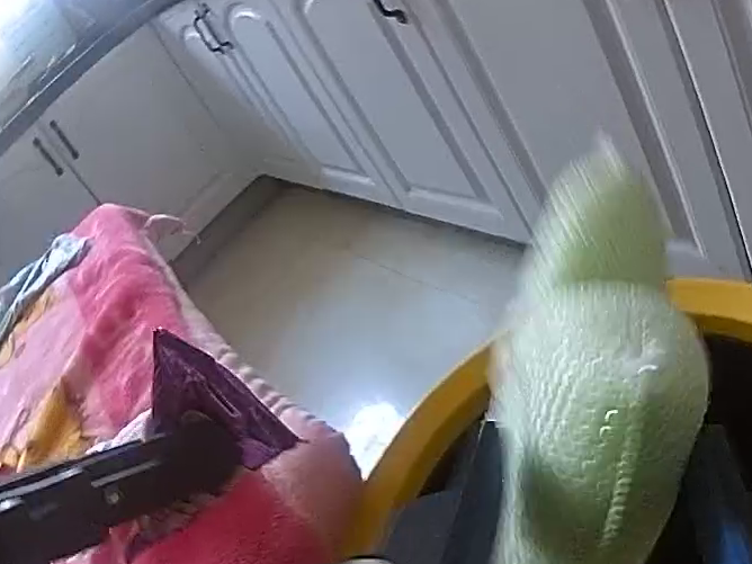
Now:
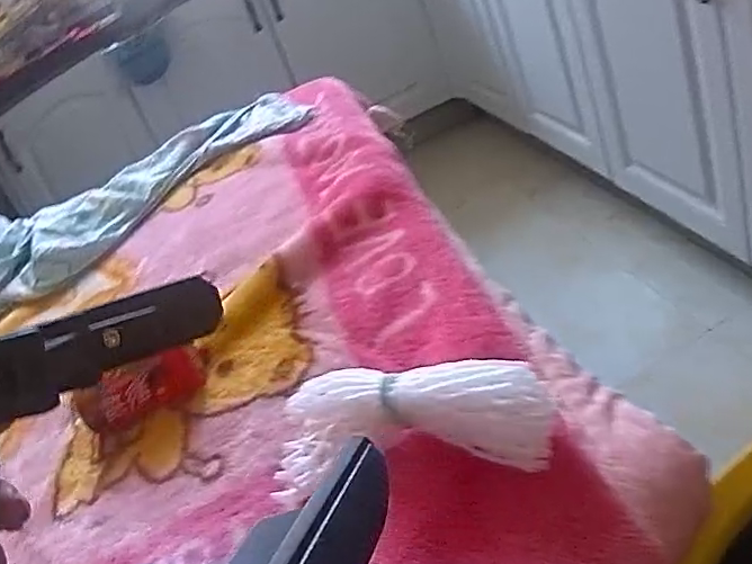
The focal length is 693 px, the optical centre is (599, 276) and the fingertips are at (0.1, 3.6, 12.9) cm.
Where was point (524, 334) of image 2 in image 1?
[226, 381]
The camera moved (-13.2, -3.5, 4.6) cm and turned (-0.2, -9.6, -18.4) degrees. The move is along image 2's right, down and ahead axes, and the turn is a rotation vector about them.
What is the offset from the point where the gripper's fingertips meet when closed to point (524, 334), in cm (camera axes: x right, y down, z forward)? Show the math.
Match in image 1: (226, 381)
Lens distortion: too large to triangulate
Estimated depth ~ 36.4 cm
Right of the camera = (x - centre x) * depth / focal length = (524 - 599) * 36.4 / 693 = -3.9 cm
Down from the camera = (y - centre y) * depth / focal length = (334 - 276) * 36.4 / 693 = 3.0 cm
Offset = (right, down, depth) - fingertips = (-3.9, 3.0, 36.4) - (0.1, 3.6, 12.9) = (-4.0, -0.6, 23.5) cm
Between the fingers? no
